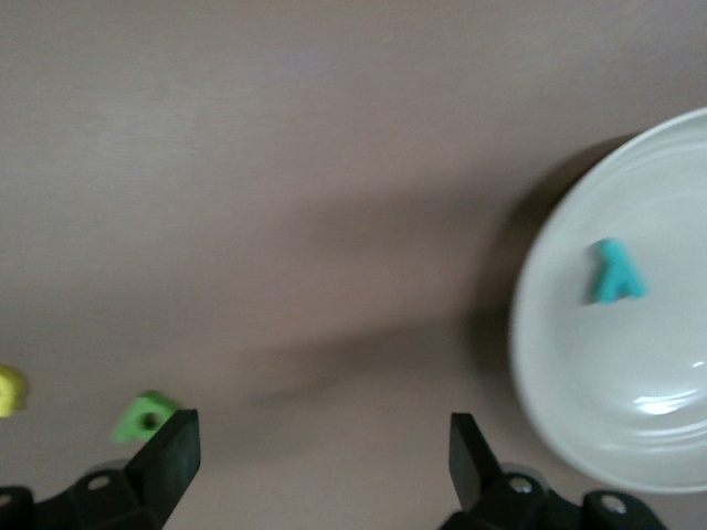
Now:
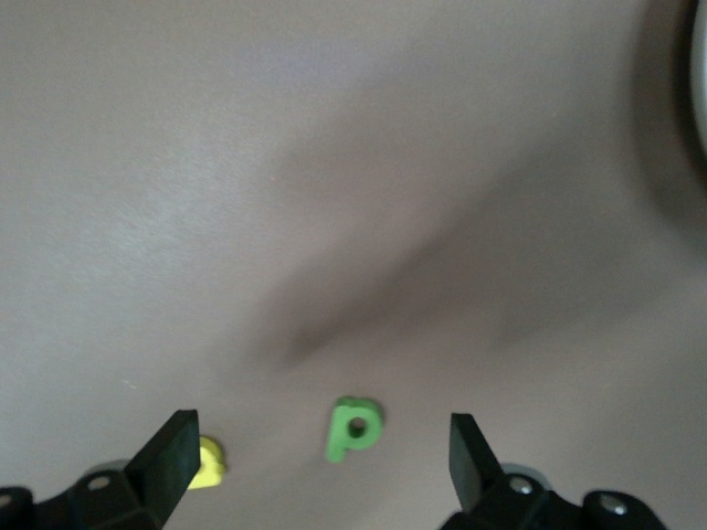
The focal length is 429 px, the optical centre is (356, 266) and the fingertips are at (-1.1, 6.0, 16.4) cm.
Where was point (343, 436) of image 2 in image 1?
[132, 423]
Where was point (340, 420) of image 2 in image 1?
[137, 409]
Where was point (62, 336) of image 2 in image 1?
out of view
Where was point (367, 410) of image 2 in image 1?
[163, 411]
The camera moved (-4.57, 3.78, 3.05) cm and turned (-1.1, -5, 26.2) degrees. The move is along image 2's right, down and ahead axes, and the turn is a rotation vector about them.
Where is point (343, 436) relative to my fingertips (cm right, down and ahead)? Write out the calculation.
Same point in image 1: (132, 423)
Lens distortion: small
With the camera's turn undone = (132, 423) rotated by (1.1, 5, -26.2) degrees = (263, 480)
Disparity in x = 263 - 343 = -80 px
Pixels from centre = 263 - 356 = -93 px
Depth = (focal length · move right - pixels from centre · move ahead) / disparity = (429 · (-4.57) - (-93) · 3.05) / (-80) = (-1960.53 - (-283.65)) / (-80) = -1676.88 / (-80) = 21.0 cm
Right of the camera = (x - centre x) · depth / focal length = (343 - 356) · 21.0 / 429 = -0.6 cm
Down from the camera = (y - centre y) · depth / focal length = (436 - 266) · 21.0 / 429 = 8.3 cm
From the fingertips = (right, down, depth) - fingertips = (-0.6, 8.3, 21.0) - (-1.1, 6.0, 16.4) = (0.5, 2.3, 4.6) cm
Between the fingers? no
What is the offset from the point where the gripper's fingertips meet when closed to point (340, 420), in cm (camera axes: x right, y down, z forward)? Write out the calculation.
Same point in image 1: (137, 409)
Lens distortion: small
With the camera's turn undone = (137, 409) rotated by (1.1, 5, -26.2) degrees = (262, 466)
Disparity in x = 262 - 340 = -78 px
Pixels from centre = 262 - 356 = -94 px
Depth = (focal length · move right - pixels from centre · move ahead) / disparity = (429 · (-4.57) - (-94) · 3.05) / (-78) = (-1960.53 - (-286.7)) / (-78) = -1673.83 / (-78) = 21.5 cm
Right of the camera = (x - centre x) · depth / focal length = (340 - 356) · 21.5 / 429 = -0.8 cm
Down from the camera = (y - centre y) · depth / focal length = (420 - 266) · 21.5 / 429 = 7.7 cm
From the fingertips = (right, down, depth) - fingertips = (-0.8, 7.7, 21.5) - (-1.1, 6.0, 16.4) = (0.3, 1.7, 5.1) cm
Between the fingers? no
